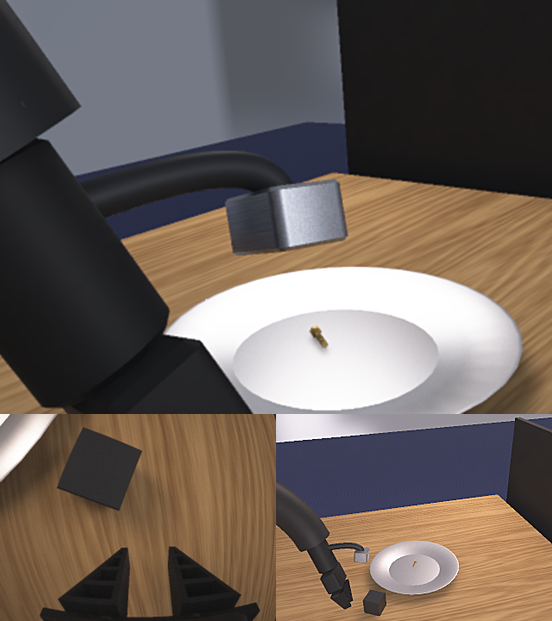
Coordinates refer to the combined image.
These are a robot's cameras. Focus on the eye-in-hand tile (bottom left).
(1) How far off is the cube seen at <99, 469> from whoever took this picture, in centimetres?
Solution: ~10.2 centimetres.
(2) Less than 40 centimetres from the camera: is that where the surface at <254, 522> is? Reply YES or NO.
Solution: YES.
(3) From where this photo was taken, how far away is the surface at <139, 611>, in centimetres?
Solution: ~16.6 centimetres.
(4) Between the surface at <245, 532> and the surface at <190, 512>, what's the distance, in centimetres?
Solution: ~8.9 centimetres.
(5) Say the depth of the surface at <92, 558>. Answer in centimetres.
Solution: ~14.9 centimetres.
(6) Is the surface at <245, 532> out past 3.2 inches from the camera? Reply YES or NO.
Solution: YES.
